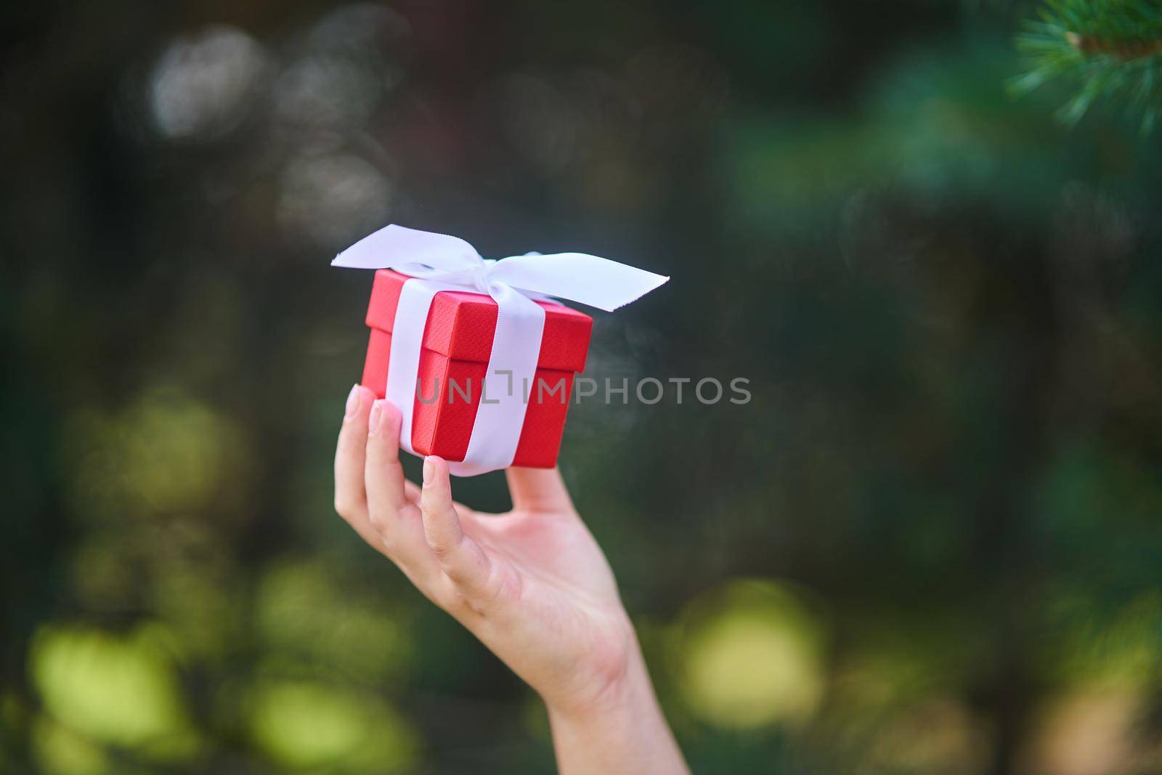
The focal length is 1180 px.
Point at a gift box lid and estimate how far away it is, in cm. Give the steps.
Pixel: (479, 325)
Edges: (372, 302), (588, 346)
Span in pixels = √((588 - 372)² + (346 - 302)²) = 220 px
Physical span ≈ 8.1 cm
Distance = focal length × physical span / span in pixels = 1180 × 8.1 / 220 = 43.4 cm
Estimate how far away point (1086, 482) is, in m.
0.583
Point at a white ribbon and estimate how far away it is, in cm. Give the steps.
Pixel: (510, 319)
Edges: (392, 331), (668, 278)
Span in pixels = √((668 - 392)² + (331 - 278)²) = 281 px
Physical span ≈ 10.7 cm
Distance = focal length × physical span / span in pixels = 1180 × 10.7 / 281 = 44.9 cm
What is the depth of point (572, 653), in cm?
44.2
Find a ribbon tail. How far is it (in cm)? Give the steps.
Pixel: (578, 279)
Edges: (489, 269), (668, 279)
Span in pixels = √((668 - 489)² + (279 - 269)²) = 179 px
Physical span ≈ 6.8 cm
Distance = focal length × physical span / span in pixels = 1180 × 6.8 / 179 = 44.8 cm
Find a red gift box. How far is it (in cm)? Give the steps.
Pixel: (470, 367)
Edges: (367, 325), (567, 402)
Span in pixels = √((567 - 367)² + (402 - 325)²) = 214 px
Physical span ≈ 8.0 cm
Distance = focal length × physical span / span in pixels = 1180 × 8.0 / 214 = 44.1 cm
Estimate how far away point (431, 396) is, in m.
0.437
